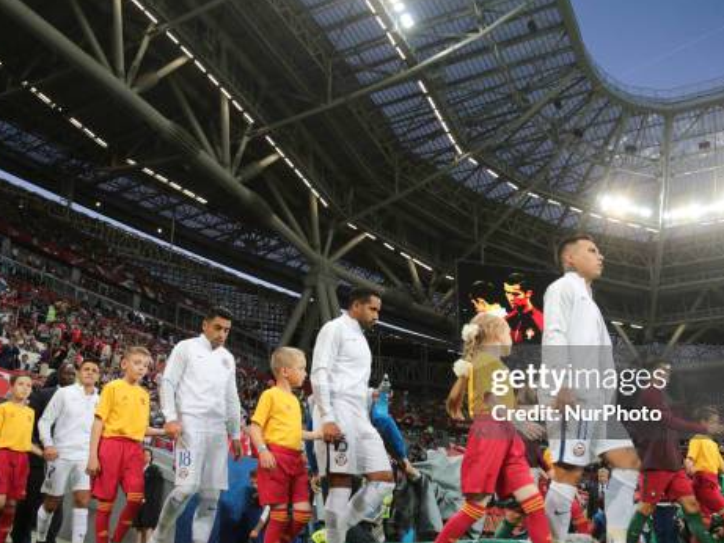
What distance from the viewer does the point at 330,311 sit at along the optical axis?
29.6 m

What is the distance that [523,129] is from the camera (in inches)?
1240

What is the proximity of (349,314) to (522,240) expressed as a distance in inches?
1291

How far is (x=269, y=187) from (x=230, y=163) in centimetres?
392

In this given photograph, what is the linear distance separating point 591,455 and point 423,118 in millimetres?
24623

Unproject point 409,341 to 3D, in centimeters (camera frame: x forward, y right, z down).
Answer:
(4700, 279, 413)

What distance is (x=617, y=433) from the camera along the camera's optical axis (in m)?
4.89

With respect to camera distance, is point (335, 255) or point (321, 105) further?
point (335, 255)

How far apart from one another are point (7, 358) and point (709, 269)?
3324 cm

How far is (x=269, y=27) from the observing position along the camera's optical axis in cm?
2303

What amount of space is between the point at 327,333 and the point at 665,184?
108 feet

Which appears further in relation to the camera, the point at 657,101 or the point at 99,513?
the point at 657,101

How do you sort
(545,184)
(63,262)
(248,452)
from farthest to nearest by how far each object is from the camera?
(545,184)
(63,262)
(248,452)

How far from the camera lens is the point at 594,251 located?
5.33 metres

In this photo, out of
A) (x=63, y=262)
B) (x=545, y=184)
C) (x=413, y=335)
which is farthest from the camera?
(x=413, y=335)

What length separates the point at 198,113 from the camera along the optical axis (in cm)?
2580

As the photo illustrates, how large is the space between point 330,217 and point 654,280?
17.7m

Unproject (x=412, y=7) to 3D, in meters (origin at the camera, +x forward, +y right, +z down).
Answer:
(23.51, 1.48, -7.76)

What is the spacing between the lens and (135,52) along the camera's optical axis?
22.5 m

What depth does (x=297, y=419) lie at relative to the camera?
5772 mm

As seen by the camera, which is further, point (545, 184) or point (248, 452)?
point (545, 184)

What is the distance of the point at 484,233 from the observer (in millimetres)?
36195

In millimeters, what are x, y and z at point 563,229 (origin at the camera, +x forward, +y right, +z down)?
(38169, 9683, -2004)
